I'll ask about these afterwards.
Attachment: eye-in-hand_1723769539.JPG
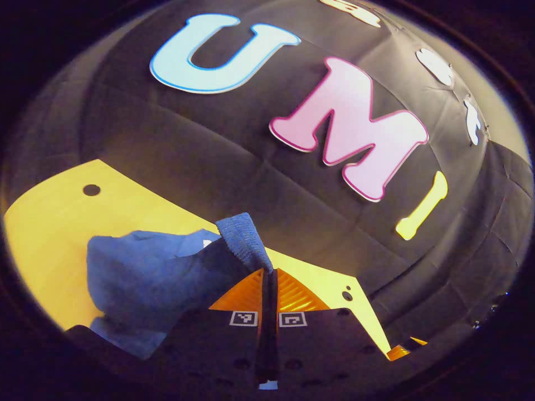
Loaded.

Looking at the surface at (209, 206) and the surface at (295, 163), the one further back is the surface at (209, 206).
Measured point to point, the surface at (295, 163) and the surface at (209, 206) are 27 cm apart.
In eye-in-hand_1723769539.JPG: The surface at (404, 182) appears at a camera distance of 37 cm.
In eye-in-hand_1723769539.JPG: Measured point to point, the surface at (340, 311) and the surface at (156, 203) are 52 cm apart.
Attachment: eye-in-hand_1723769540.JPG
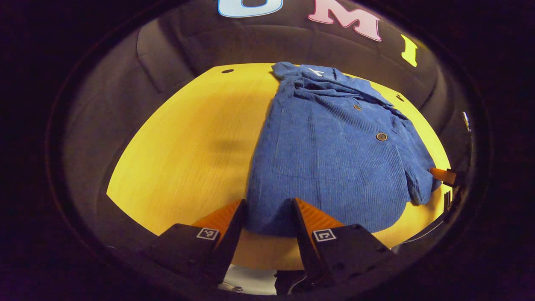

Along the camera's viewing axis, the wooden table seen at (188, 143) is 23 cm out.
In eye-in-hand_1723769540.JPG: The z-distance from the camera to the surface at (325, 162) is 18 cm.
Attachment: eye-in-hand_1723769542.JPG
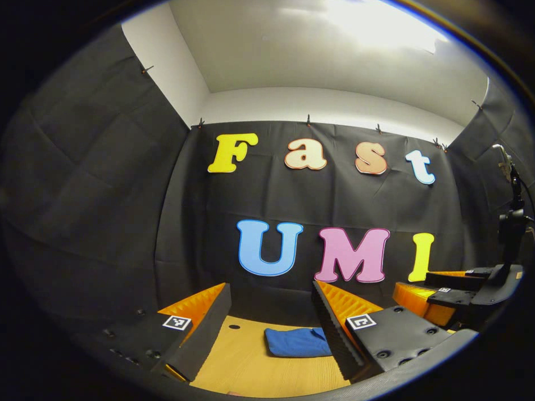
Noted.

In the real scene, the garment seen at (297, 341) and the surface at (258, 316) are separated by 31 cm, point to point.
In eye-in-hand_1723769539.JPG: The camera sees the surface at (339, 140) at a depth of 34 cm.
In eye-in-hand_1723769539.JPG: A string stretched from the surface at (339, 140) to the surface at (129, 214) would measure 54 cm.
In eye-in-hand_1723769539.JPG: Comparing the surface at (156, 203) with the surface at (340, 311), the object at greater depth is the surface at (156, 203).
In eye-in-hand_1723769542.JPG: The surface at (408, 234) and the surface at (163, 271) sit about 136 cm from each other.
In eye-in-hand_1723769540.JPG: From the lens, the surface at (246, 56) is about 50 cm away.
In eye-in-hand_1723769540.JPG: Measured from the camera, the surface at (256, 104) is 29 cm away.
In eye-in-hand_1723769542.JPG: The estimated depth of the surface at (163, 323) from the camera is 6 cm.
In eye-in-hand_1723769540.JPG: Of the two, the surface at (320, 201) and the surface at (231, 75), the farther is the surface at (231, 75).
